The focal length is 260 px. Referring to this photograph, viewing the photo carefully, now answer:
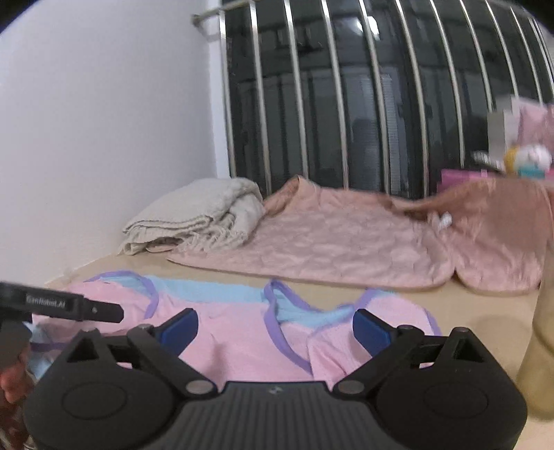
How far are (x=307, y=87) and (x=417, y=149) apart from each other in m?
0.427

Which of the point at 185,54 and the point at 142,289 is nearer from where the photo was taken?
the point at 142,289

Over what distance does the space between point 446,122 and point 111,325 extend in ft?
3.133

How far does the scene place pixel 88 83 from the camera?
0.409 m

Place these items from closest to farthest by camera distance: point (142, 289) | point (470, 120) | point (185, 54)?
point (142, 289) < point (470, 120) < point (185, 54)

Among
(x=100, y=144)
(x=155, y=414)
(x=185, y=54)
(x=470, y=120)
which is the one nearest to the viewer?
(x=155, y=414)

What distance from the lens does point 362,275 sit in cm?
31.6

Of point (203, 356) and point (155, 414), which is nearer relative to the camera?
point (155, 414)

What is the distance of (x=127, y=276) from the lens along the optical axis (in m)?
0.380

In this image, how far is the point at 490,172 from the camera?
48.0cm

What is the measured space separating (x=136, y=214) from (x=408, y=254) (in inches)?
26.16

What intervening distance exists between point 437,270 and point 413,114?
0.661m

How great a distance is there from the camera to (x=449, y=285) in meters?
0.270

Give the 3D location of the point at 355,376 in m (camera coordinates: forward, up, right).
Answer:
(0.060, -0.033, 0.021)

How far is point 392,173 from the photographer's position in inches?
30.38

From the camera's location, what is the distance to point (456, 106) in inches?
22.10

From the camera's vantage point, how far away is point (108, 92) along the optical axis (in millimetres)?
477

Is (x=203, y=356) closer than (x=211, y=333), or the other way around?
(x=203, y=356)

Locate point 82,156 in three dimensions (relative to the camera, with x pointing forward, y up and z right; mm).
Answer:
(454, 225, -459)

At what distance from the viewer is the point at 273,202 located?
0.776 metres

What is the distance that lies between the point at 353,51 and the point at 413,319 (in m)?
0.900

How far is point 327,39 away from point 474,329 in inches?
37.68

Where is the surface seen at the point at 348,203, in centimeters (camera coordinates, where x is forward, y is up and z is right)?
(78.1, 15.0, 22.7)
